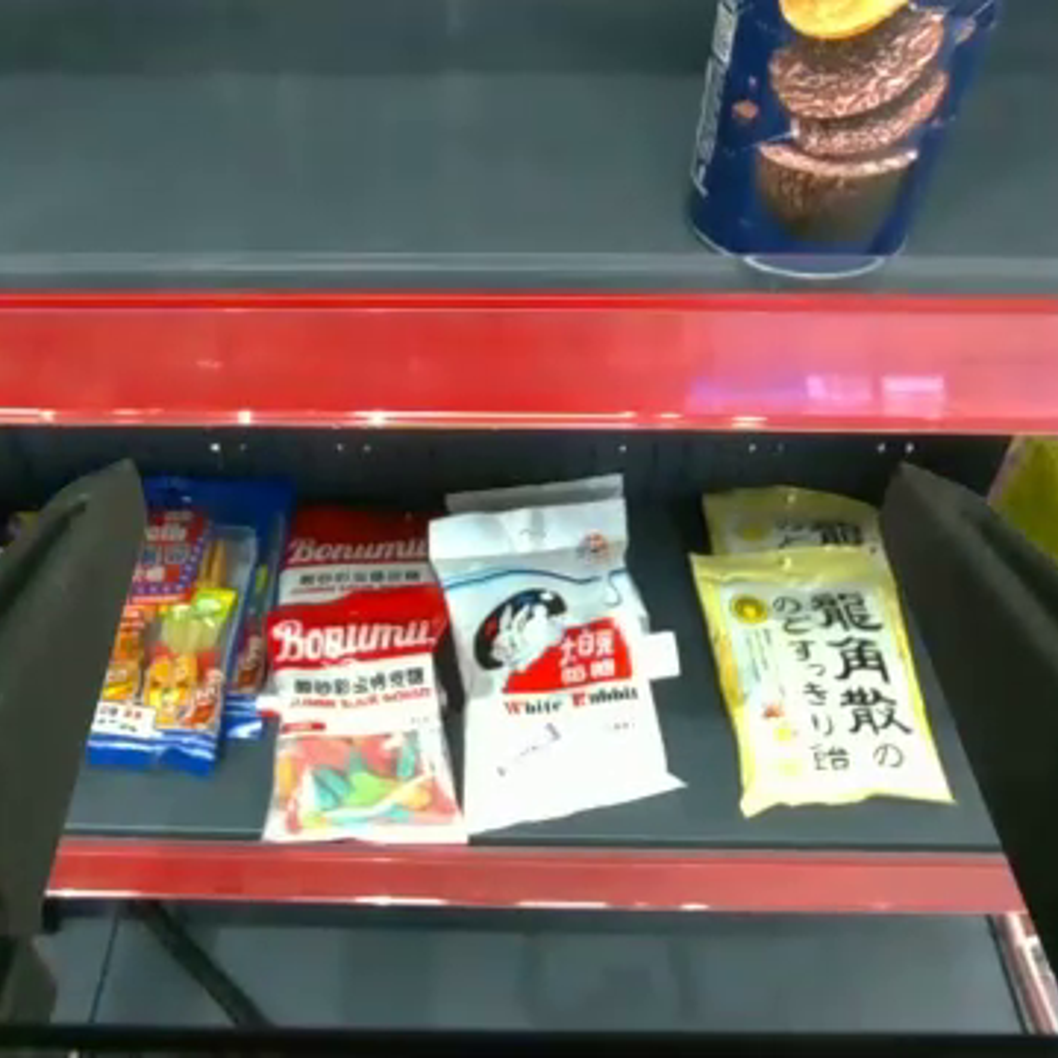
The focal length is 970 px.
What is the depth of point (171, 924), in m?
0.95
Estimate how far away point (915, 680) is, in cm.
64.3
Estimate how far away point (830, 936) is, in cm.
92.2
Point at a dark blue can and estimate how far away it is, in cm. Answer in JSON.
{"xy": [836, 119], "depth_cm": 24.2}
